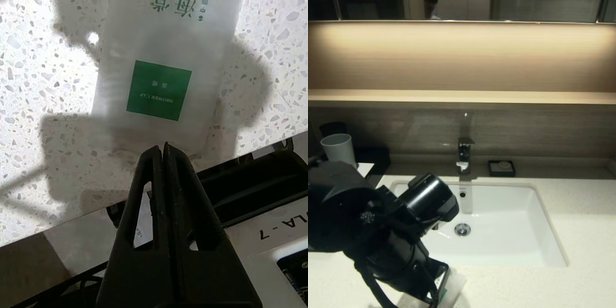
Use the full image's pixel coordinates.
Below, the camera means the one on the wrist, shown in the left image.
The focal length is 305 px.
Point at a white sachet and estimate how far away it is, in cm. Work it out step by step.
Location: (161, 89)
Edge pixels: (100, 63), (220, 81)
Span in pixels = √((220 - 100)² + (81 - 63)²) = 121 px
True span ≈ 6.3 cm
Distance = focal length · true span / span in pixels = 305 · 6.3 / 121 = 15.9 cm
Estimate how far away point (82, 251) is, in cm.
134.5
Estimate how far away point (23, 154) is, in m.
0.18
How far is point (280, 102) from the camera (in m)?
0.18
